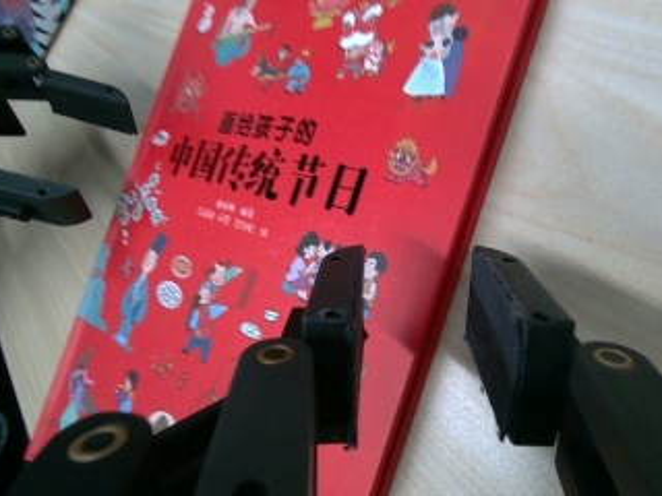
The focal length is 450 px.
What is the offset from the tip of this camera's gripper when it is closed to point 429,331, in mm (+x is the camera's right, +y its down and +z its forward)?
(7, 16, 7)

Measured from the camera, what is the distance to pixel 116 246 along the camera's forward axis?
21.8cm

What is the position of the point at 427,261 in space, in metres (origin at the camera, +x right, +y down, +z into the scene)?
(0.024, 0.003, 0.110)

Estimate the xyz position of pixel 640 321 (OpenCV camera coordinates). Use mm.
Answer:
(69, 16, 94)

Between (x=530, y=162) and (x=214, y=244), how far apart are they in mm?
116

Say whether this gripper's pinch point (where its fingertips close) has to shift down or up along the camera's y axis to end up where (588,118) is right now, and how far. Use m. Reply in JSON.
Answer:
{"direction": "up", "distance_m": 0.040}

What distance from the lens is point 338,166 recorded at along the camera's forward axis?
140 millimetres

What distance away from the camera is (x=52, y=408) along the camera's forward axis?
0.731 feet

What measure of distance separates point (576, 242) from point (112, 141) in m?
0.251

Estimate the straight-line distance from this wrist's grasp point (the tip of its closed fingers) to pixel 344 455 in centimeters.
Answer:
4.9

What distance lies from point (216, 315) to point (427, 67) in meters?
0.110

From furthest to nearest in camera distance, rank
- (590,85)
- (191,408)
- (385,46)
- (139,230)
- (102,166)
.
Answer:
(102,166) > (139,230) > (191,408) > (385,46) > (590,85)

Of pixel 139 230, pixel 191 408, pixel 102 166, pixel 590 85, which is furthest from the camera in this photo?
pixel 102 166

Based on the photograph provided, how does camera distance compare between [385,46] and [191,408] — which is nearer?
[385,46]

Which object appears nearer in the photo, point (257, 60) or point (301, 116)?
point (301, 116)

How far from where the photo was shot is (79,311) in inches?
8.92

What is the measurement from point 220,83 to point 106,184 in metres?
0.106

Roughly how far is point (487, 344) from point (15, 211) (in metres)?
0.200

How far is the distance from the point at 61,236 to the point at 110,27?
14.1cm

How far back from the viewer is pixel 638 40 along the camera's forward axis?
0.106 metres

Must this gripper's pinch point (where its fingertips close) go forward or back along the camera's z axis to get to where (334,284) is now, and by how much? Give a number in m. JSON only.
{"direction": "back", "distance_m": 0.031}

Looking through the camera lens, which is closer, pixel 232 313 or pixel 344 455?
pixel 344 455

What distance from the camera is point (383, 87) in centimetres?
13.5

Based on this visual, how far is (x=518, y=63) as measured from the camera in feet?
0.399

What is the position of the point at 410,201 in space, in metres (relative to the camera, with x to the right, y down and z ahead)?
(0.023, -0.013, 0.125)

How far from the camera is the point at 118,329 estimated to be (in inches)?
7.97

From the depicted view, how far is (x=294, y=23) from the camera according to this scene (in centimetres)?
17.4
